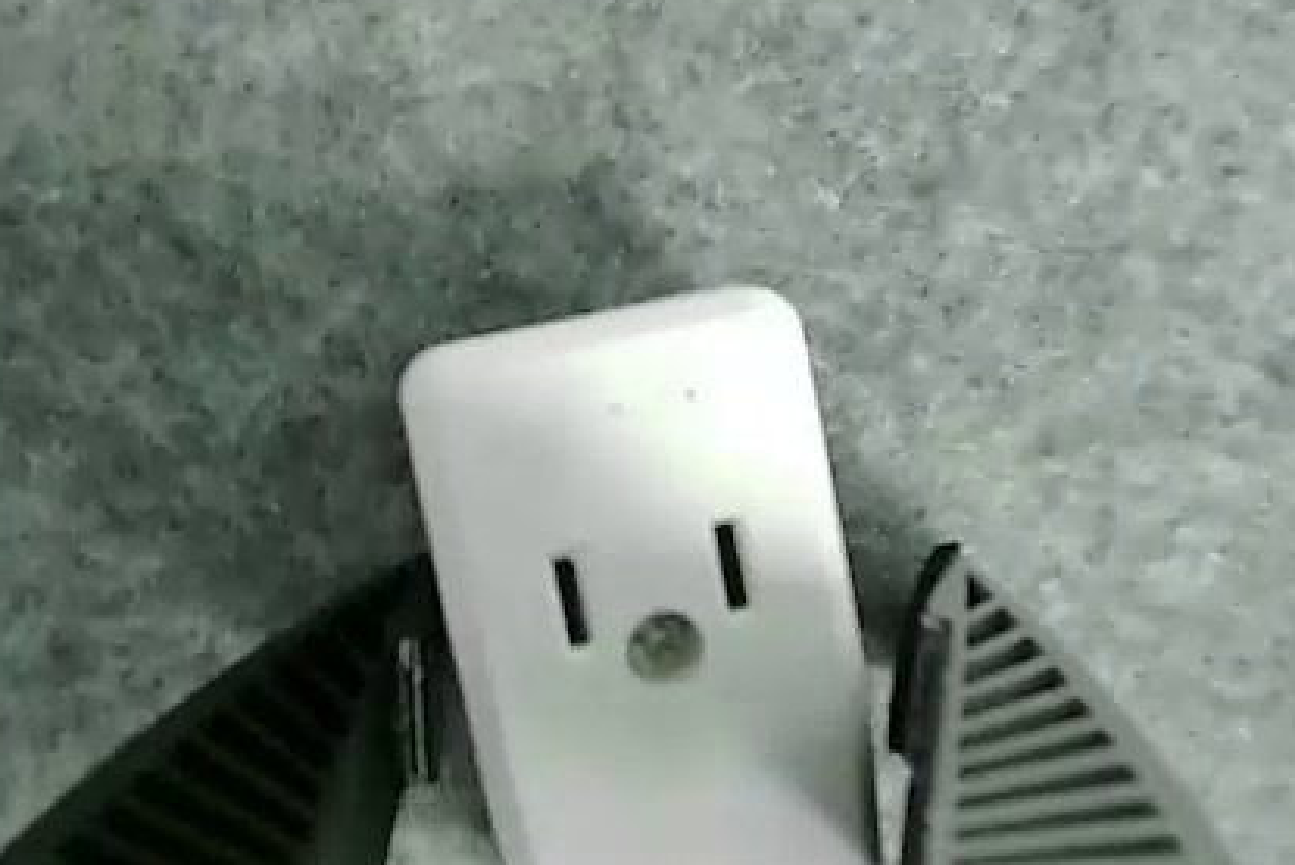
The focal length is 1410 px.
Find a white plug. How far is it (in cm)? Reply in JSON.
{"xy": [622, 473], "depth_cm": 9.4}
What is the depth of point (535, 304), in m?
0.114
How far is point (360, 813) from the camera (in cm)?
10.3
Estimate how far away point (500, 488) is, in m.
0.094
